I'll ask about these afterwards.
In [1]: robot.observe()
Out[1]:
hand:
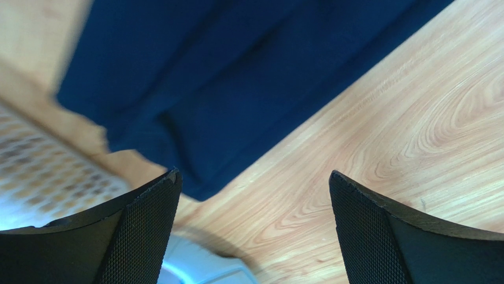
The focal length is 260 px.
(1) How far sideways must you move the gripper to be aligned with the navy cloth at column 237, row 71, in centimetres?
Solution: left: 1.4 cm
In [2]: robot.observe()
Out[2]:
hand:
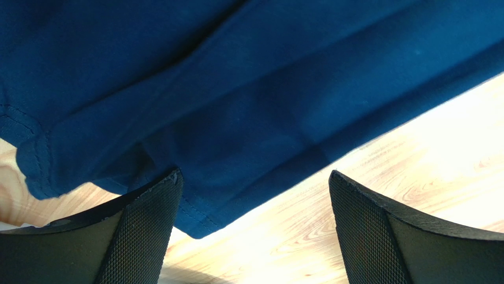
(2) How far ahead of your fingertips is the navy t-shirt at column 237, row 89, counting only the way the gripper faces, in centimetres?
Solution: 1.4 cm
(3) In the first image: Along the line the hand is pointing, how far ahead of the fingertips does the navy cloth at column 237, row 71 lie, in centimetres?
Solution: 8.7 cm
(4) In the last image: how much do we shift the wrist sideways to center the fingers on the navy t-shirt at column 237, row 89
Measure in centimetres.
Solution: left: 0.8 cm
